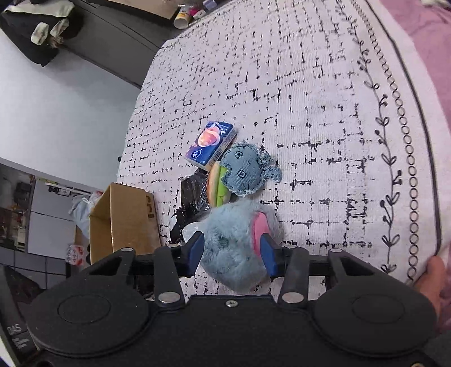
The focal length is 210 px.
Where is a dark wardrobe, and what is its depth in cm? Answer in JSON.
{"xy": [113, 31], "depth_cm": 90.3}
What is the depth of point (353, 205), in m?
0.178
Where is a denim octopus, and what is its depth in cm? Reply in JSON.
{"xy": [248, 172], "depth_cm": 23.1}
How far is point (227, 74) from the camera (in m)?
0.341
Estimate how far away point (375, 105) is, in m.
0.179
